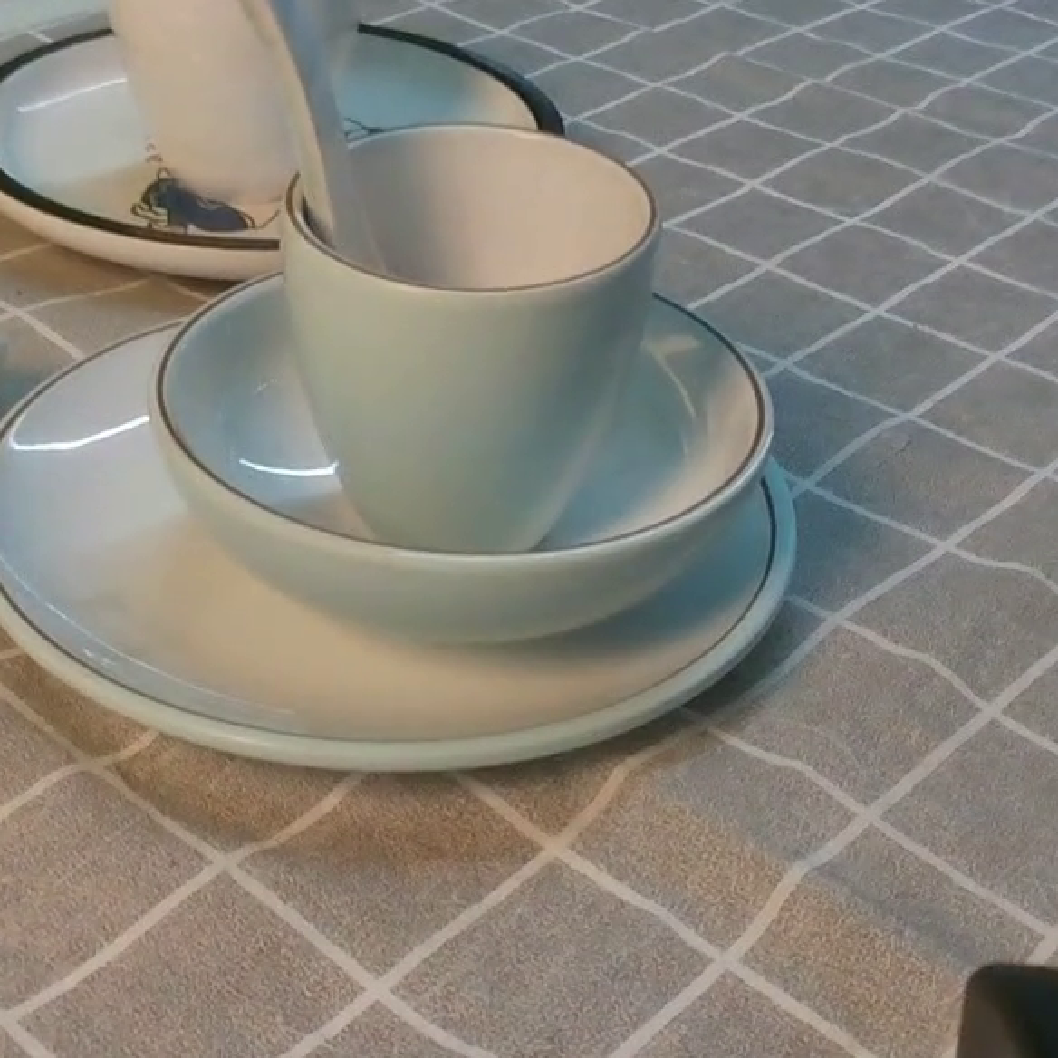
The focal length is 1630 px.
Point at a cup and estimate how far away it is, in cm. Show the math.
Position in the image: (470, 350)
Endpoints: (289, 319), (635, 356)
Size in pixels = sqrt((635 - 289)**2 + (356 - 319)**2) = 348 px
Actual size ~ 6.7 cm
Distance from the camera = focal length * actual size / size in pixels = 1630 * 6.7 / 348 = 31.4 cm
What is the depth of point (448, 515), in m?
0.337
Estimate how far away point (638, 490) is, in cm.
36.6
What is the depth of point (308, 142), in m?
0.317
